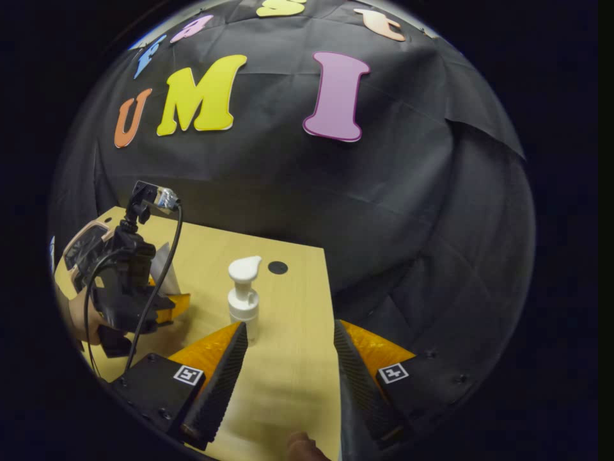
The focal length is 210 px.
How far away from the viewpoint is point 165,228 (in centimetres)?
63.8

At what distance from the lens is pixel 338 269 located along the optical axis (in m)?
0.792

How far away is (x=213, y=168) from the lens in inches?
23.82

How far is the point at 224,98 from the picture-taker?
491 mm

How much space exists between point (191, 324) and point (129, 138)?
0.804m

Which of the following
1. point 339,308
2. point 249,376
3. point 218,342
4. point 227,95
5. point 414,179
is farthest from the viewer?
point 339,308

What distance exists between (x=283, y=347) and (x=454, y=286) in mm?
588

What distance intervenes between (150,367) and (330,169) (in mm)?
638

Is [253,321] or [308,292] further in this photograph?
[308,292]

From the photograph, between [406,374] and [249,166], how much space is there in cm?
65.4

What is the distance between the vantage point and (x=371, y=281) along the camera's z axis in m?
0.822

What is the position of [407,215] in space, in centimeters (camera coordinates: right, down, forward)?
(35.2, -6.7, 68.0)

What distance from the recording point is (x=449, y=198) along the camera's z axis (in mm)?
614

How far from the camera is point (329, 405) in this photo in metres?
0.242

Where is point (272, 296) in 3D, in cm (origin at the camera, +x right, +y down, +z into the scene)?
(-8.2, 17.6, 47.6)

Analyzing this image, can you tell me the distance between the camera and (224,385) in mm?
66

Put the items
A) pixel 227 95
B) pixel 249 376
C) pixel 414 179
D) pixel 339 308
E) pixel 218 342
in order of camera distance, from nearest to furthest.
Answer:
1. pixel 218 342
2. pixel 249 376
3. pixel 227 95
4. pixel 414 179
5. pixel 339 308

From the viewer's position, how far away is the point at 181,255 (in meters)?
0.533

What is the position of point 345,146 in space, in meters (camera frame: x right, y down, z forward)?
(0.119, -0.283, 0.577)

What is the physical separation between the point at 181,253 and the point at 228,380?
57.5 cm

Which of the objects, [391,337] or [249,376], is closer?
[249,376]

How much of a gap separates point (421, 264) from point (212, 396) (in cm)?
82.9
